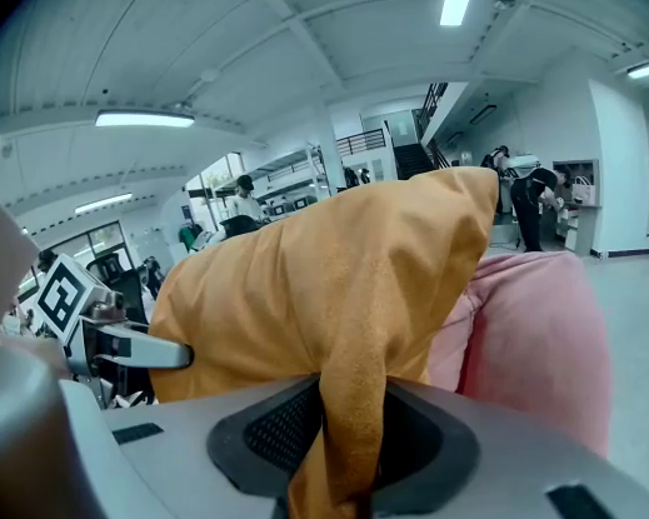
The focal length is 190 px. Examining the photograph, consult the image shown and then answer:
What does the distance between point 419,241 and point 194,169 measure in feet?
16.715

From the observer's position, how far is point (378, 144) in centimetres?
661.5

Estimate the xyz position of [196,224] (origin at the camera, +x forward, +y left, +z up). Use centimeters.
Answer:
(551.3, 402.4, 116.3)

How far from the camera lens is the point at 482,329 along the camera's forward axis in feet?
0.507

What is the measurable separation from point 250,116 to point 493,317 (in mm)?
3958

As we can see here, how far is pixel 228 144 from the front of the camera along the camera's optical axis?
10.637ft

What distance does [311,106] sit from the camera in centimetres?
261.2

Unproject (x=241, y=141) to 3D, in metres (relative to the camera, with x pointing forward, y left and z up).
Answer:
(3.257, 1.588, 2.233)

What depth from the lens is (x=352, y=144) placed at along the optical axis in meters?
6.881

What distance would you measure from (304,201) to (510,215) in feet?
12.593

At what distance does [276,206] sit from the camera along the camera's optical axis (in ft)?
9.965

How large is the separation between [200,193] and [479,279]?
7.798 meters

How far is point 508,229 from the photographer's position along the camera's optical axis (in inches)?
84.92

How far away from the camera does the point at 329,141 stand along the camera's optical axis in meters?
2.714

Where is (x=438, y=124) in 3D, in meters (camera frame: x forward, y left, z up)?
(3.838, -2.764, 3.567)

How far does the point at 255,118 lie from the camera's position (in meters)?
2.921
